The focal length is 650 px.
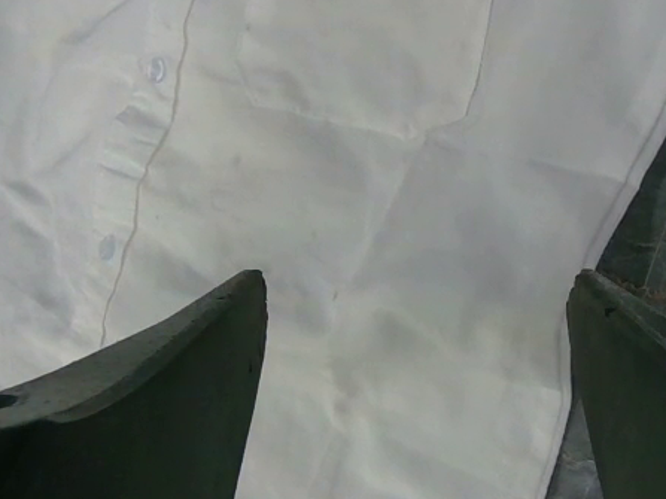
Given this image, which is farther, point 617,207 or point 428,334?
point 428,334

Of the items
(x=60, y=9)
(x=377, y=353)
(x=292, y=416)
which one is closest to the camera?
(x=377, y=353)

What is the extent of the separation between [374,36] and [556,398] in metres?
0.150

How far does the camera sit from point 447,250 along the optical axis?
213 mm

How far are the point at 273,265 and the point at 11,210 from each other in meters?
0.204

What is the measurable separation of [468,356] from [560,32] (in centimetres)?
11.3

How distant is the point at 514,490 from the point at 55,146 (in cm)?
29.3

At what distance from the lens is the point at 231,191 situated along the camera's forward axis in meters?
0.279

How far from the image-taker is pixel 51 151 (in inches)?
14.54

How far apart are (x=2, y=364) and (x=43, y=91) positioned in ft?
0.485

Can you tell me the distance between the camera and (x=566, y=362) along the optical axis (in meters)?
0.195

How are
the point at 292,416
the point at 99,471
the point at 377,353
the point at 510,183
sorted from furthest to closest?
the point at 292,416
the point at 377,353
the point at 510,183
the point at 99,471

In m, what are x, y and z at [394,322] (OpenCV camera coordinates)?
(0.022, 0.025, 0.221)

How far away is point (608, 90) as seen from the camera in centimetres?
19.3

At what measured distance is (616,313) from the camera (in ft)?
0.355

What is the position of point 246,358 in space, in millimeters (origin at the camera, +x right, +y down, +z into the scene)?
(-17, 22, 135)

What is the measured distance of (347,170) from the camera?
24.9 centimetres

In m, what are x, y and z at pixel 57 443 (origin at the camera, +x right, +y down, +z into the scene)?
(-0.027, 0.019, 0.069)

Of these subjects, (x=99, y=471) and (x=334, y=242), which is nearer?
(x=99, y=471)

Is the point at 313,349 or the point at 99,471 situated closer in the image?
the point at 99,471

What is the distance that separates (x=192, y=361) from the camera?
0.343ft

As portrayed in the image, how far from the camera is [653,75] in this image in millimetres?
186

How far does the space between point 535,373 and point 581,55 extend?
4.13 inches
